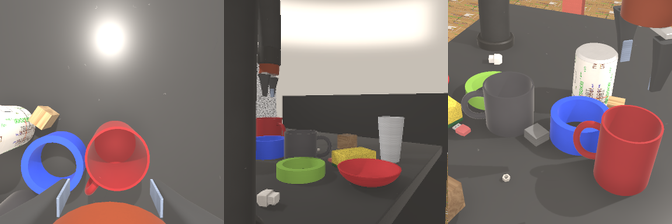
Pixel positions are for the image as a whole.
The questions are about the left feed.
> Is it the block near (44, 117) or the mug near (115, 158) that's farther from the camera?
The mug
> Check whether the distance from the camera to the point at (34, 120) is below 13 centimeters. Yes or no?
No
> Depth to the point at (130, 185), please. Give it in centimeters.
20.9 centimeters
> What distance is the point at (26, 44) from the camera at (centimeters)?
29.9 centimeters
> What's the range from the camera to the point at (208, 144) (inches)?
12.1 inches
